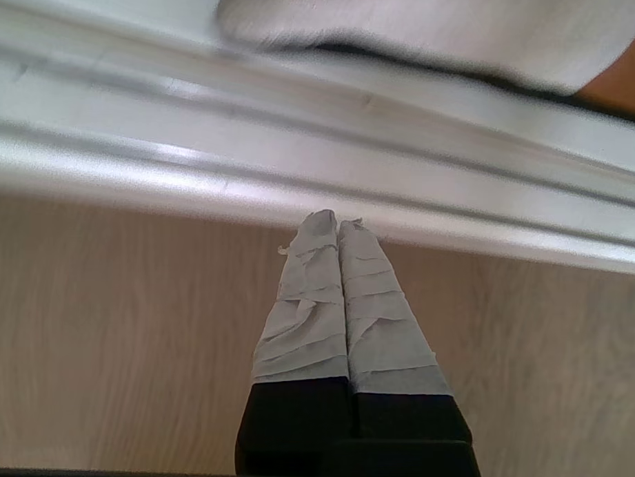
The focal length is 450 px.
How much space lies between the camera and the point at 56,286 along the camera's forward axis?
0.335 metres

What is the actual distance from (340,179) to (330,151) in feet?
0.075

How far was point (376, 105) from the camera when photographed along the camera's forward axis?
1.151 ft

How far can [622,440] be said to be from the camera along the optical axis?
745 millimetres

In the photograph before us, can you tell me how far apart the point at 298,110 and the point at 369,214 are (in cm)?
10.0

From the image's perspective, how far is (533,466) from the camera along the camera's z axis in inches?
25.62

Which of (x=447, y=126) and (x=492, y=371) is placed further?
(x=492, y=371)

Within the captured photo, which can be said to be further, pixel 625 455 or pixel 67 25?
pixel 625 455

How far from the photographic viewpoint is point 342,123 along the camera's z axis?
0.341 meters

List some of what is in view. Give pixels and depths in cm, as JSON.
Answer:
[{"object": "track", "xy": [289, 167], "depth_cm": 33.0}]

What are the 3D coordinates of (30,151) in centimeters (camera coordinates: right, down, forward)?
(-17.0, -5.2, 25.8)

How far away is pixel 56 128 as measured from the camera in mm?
261

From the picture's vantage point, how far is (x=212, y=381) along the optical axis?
0.406m

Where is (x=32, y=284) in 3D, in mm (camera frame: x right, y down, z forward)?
(-216, 34, 327)

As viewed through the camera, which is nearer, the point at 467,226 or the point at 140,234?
the point at 140,234

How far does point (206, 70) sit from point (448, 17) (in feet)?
0.503

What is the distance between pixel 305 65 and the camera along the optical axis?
0.320m

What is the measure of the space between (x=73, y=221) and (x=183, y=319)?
0.394 feet
